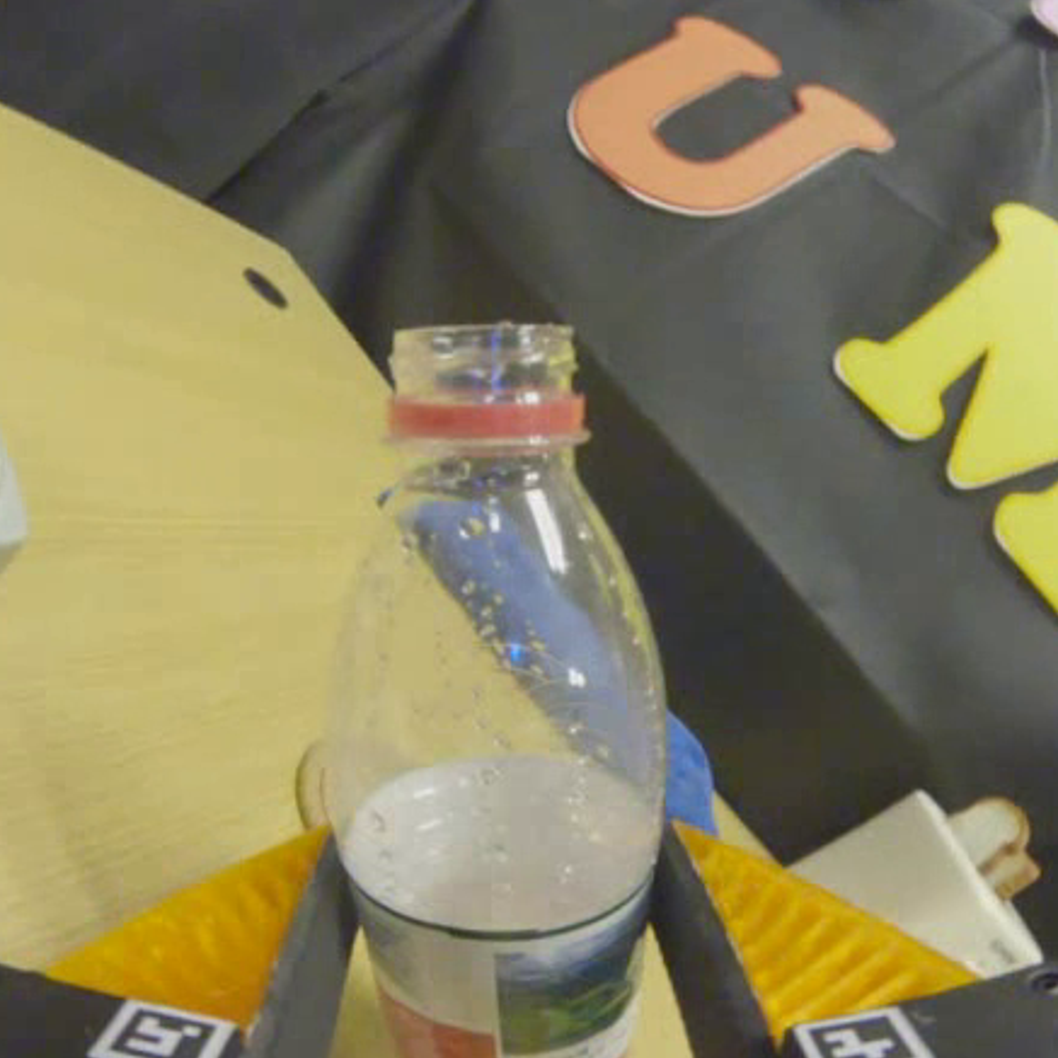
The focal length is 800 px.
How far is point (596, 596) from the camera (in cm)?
11.4
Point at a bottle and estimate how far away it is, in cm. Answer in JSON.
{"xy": [495, 715], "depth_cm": 10.9}
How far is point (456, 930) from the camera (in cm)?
11.1
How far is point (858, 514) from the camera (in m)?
0.639
